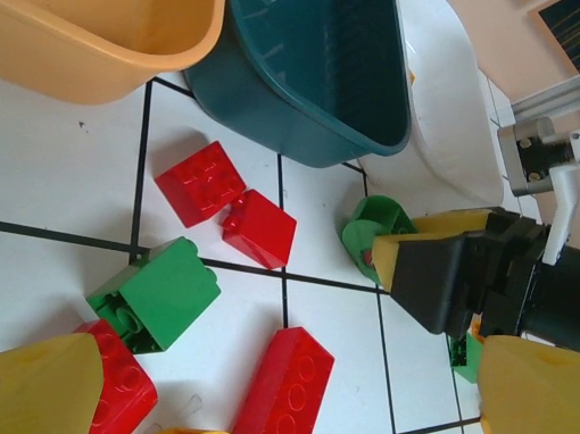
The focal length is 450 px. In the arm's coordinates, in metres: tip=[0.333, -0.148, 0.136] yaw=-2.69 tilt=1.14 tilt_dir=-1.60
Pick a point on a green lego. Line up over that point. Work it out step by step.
Green lego: at (150, 303)
Where the gripper would land: (55, 387)
Error right in the image ≈ 0.018 m
Error up in the image ≈ 0.030 m
Image right, in the arm's axes = (cos(yaw), sin(yaw)) = (cos(-2.69), sin(-2.69)) = (-0.900, -0.436)
Image up, in the arm's axes = (-sin(yaw), cos(yaw)) = (0.436, -0.900)
Move = error right × image right + error up × image up = 0.018 × (-0.900, -0.436) + 0.030 × (0.436, -0.900) = (-0.003, -0.035) m
Goal = tip + move = (0.333, -0.148) + (-0.003, -0.035) = (0.330, -0.183) m
Distance to move = √((-0.003)² + (-0.035)²) = 0.035 m
Lined up before the move (within 0.02 m)? 0.035 ≥ 0.02, so no
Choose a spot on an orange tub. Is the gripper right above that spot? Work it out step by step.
Orange tub: at (74, 9)
Where the gripper would land: (55, 387)
Error right in the image ≈ -0.036 m, after correcting for the viewing angle (in raw pixels, the point is right of the landing spot)
Error up in the image ≈ 0.174 m
Image right, in the arm's axes = (cos(yaw), sin(yaw)) = (cos(-2.69), sin(-2.69)) = (-0.900, -0.436)
Image up, in the arm's axes = (-sin(yaw), cos(yaw)) = (0.436, -0.900)
Move = error right × image right + error up × image up = -0.036 × (-0.900, -0.436) + 0.174 × (0.436, -0.900) = (0.108, -0.141) m
Goal = tip + move = (0.333, -0.148) + (0.108, -0.141) = (0.441, -0.289) m
Distance to move = √(0.108² + (-0.141)²) = 0.178 m
Lined up (within 0.02 m)? 0.178 ≥ 0.02, so no
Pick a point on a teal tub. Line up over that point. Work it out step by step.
Teal tub: at (301, 74)
Where the gripper would land: (55, 387)
Error right in the image ≈ 0.130 m
Error up in the image ≈ 0.235 m
Image right, in the arm's axes = (cos(yaw), sin(yaw)) = (cos(-2.69), sin(-2.69)) = (-0.900, -0.436)
Image up, in the arm's axes = (-sin(yaw), cos(yaw)) = (0.436, -0.900)
Move = error right × image right + error up × image up = 0.130 × (-0.900, -0.436) + 0.235 × (0.436, -0.900) = (-0.015, -0.268) m
Goal = tip + move = (0.333, -0.148) + (-0.015, -0.268) = (0.318, -0.416) m
Distance to move = √((-0.015)² + (-0.268)²) = 0.268 m
Lined up before the move (within 0.02 m)? 0.268 ≥ 0.02, so no
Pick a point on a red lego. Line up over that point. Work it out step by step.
Red lego: at (276, 417)
Where the gripper would land: (55, 387)
Error right in the image ≈ 0.097 m
Error up in the image ≈ -0.009 m
Image right, in the arm's axes = (cos(yaw), sin(yaw)) = (cos(-2.69), sin(-2.69)) = (-0.900, -0.436)
Image up, in the arm's axes = (-sin(yaw), cos(yaw)) = (0.436, -0.900)
Move = error right × image right + error up × image up = 0.097 × (-0.900, -0.436) + (-0.009) × (0.436, -0.900) = (-0.091, -0.034) m
Goal = tip + move = (0.333, -0.148) + (-0.091, -0.034) = (0.242, -0.182) m
Distance to move = √((-0.091)² + (-0.034)²) = 0.097 m
Lined up before the move (within 0.02 m)? 0.097 ≥ 0.02, so no
